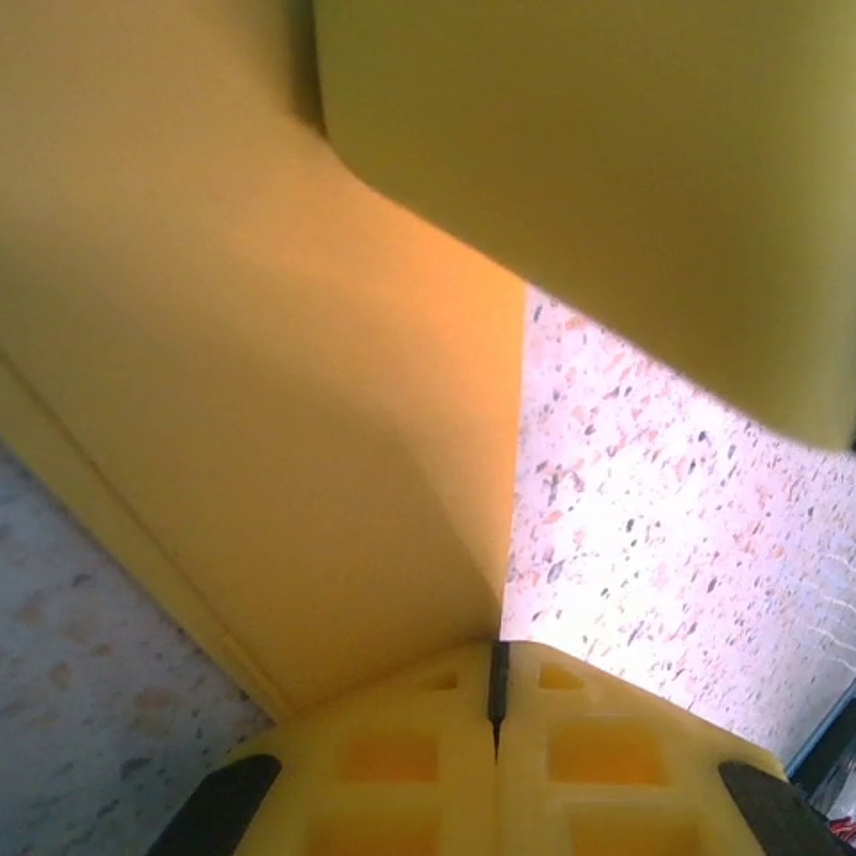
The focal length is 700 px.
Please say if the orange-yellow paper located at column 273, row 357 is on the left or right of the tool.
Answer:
Left.
